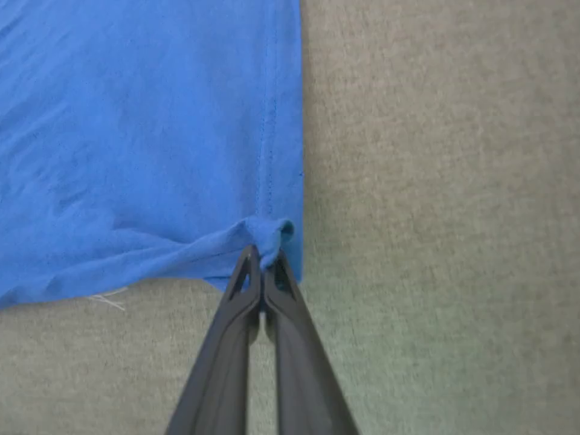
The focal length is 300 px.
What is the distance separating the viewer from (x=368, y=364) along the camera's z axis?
11.3 centimetres

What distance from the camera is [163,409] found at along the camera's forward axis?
0.121m

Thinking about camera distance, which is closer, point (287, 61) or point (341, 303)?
point (341, 303)

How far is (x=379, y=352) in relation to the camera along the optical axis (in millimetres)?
113

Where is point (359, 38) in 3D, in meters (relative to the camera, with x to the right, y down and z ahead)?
(0.032, -0.081, 0.144)

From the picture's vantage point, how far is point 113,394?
12.4 cm

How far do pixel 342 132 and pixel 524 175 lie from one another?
0.232ft

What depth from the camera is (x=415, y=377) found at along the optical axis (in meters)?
0.109

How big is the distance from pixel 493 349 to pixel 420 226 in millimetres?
51

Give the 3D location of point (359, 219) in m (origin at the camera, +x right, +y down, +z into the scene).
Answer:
(0.028, 0.001, 0.124)

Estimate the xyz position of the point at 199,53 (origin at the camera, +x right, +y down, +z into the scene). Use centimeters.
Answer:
(-4.4, -8.0, 14.7)

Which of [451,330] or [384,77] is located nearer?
[451,330]

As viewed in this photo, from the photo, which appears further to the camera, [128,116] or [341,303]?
[128,116]

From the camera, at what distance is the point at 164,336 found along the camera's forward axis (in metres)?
0.125

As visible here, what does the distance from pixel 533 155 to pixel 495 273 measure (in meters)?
0.048

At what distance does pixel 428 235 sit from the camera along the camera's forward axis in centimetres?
11.9

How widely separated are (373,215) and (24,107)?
19.6 centimetres

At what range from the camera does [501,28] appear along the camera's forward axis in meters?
0.137

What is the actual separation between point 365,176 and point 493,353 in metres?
0.081

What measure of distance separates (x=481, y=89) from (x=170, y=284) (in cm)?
15.5

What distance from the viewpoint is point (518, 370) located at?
10.6 cm
